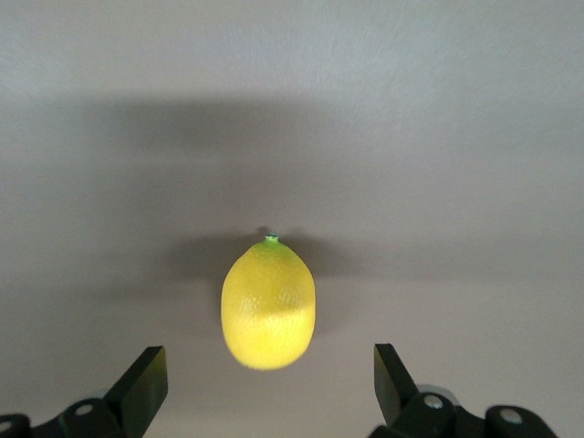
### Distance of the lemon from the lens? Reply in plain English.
The camera is 0.203 m from the lemon.

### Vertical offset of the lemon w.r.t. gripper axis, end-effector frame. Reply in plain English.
Offset is 0.009 m up.

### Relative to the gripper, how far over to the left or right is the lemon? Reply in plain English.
Roughly 0.003 m left for the lemon.

